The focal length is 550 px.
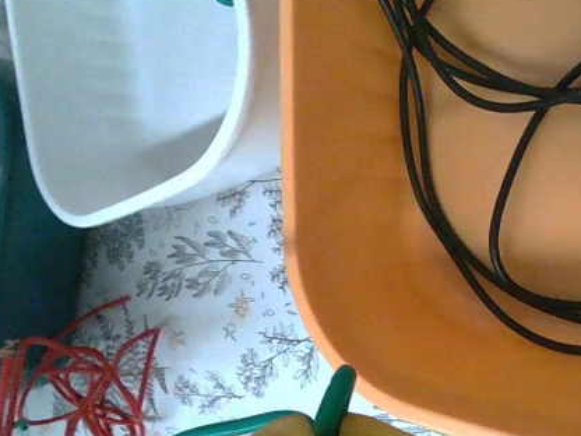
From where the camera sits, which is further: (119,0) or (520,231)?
(119,0)

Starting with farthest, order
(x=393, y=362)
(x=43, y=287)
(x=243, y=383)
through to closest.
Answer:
(x=43, y=287)
(x=243, y=383)
(x=393, y=362)

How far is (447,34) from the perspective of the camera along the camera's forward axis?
0.20 meters

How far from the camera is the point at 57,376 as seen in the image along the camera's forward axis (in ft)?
1.20

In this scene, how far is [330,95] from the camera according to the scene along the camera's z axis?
0.18m

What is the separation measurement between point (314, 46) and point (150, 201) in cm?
9.2

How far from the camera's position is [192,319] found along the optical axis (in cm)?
30.9

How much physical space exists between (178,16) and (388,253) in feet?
0.61

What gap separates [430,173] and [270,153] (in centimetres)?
6.5

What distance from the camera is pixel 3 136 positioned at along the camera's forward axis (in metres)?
0.30

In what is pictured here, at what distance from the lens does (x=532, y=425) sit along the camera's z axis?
129 mm

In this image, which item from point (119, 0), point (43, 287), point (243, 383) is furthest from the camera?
point (43, 287)

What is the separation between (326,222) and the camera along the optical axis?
7.04 inches

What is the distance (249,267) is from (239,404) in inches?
2.90

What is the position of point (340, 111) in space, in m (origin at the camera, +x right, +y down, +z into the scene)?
(0.017, -0.036, 0.183)

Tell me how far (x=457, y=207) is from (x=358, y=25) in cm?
7.4

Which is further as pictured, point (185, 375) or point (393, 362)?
point (185, 375)

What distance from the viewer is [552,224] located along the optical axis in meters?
0.18

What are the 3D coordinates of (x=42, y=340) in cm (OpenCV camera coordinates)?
(-15.8, 7.8, 35.5)

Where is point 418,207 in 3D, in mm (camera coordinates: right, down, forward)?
(49, -4, 208)

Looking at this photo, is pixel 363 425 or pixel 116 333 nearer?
pixel 363 425

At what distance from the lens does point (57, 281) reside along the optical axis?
14.33 inches

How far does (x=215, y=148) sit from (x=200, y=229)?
0.377 feet
